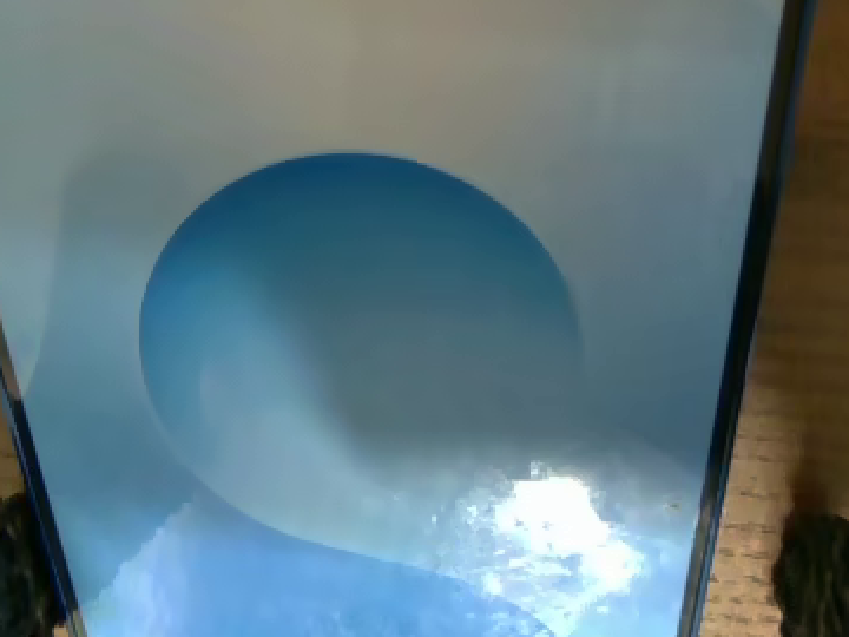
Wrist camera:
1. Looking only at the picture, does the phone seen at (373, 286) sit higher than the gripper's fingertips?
yes
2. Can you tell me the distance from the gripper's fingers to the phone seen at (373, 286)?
0.04 metres
